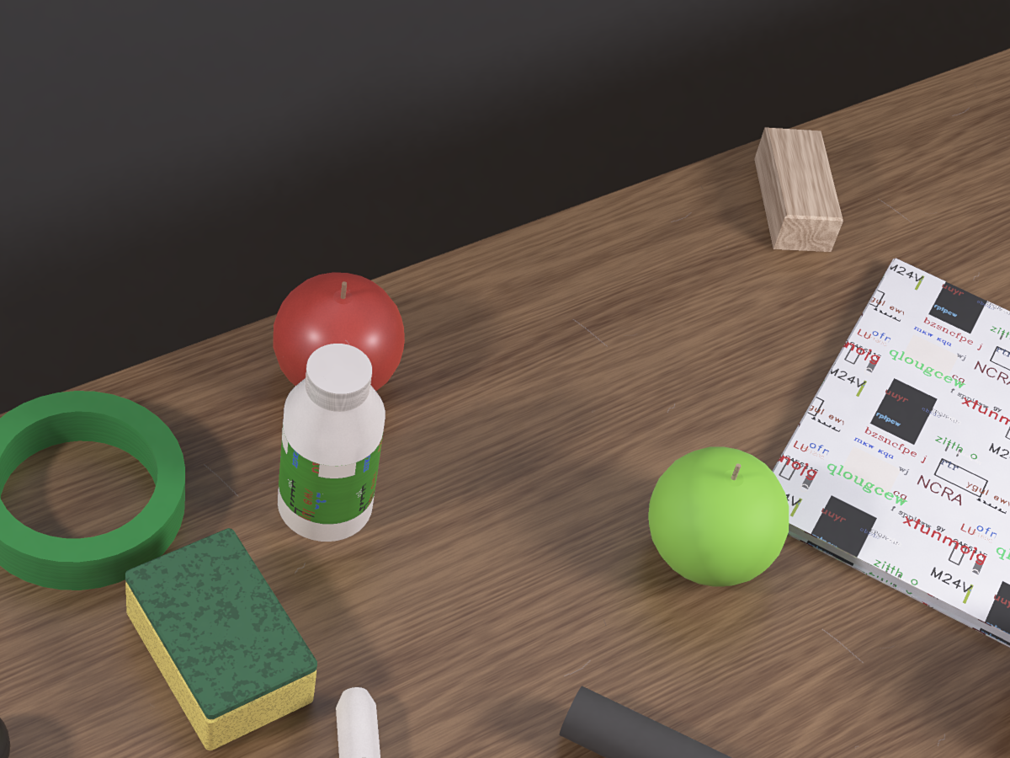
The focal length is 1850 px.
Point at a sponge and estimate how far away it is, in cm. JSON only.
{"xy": [220, 637], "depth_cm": 83.0}
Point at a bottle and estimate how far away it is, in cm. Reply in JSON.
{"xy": [331, 445], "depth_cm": 85.6}
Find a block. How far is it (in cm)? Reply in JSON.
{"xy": [798, 189], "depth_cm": 108.0}
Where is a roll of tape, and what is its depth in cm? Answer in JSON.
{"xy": [114, 546], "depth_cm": 86.6}
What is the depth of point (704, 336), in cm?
103.6
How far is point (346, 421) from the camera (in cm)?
85.2
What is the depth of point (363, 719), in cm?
83.3
